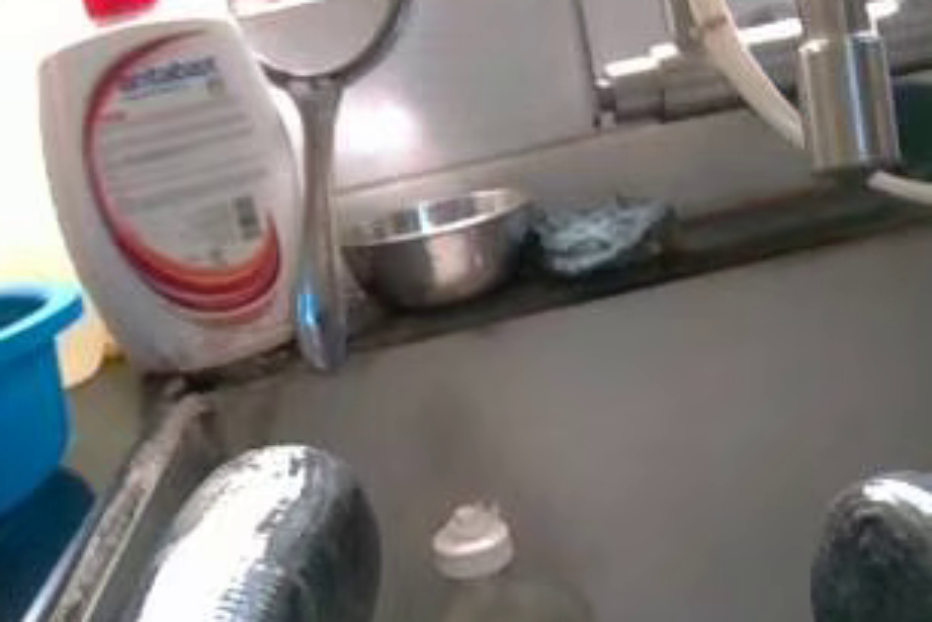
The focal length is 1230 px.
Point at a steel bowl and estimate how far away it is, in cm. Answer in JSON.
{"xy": [447, 250], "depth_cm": 49.9}
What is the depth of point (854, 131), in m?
0.31
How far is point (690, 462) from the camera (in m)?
0.55
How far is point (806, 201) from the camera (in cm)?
52.2
